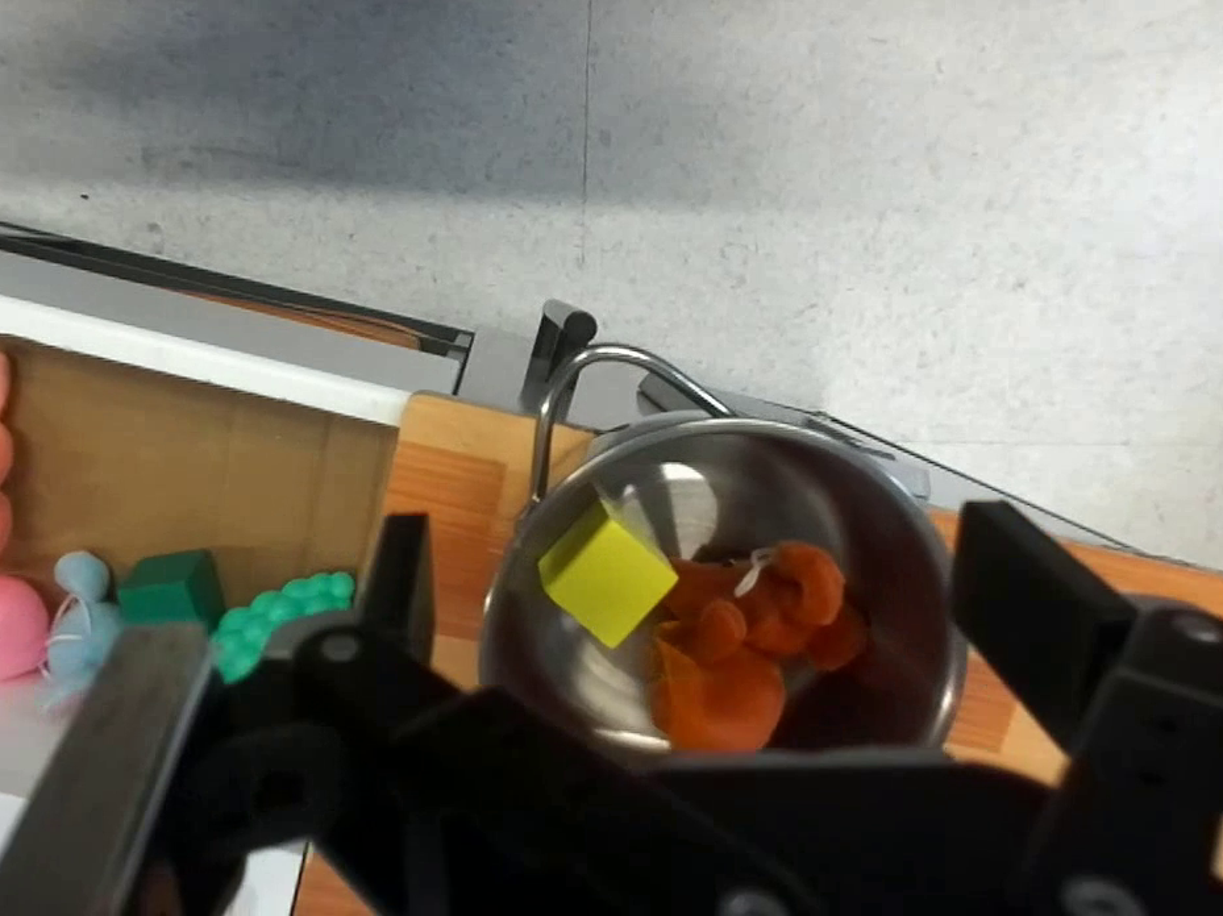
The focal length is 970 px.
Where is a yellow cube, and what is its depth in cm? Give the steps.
Position in the image: (607, 577)
Edges: (569, 613), (638, 537)
Size in pixels = sqrt((638 - 569)**2 + (613 - 537)**2) = 103 px
Actual size ~ 3.2 cm
Depth = focal length * actual size / size in pixels = 970 * 3.2 / 103 = 30.1 cm
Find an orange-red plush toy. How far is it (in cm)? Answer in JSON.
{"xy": [777, 606], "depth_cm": 29.0}
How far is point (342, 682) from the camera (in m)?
0.113
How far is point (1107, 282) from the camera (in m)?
0.893
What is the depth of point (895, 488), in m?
0.256
